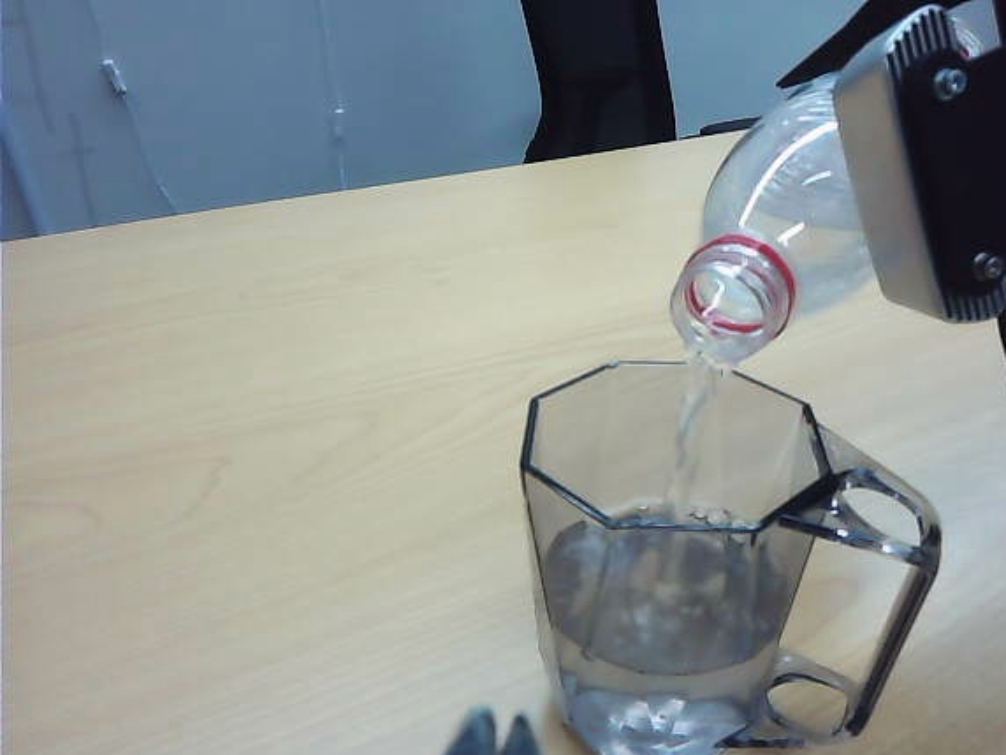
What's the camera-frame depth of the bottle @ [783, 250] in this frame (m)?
0.222 metres.
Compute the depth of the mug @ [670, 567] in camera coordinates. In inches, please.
7.3 inches.
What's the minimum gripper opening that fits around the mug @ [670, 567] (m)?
0.101 metres.
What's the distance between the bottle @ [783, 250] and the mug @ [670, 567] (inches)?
3.8 inches.
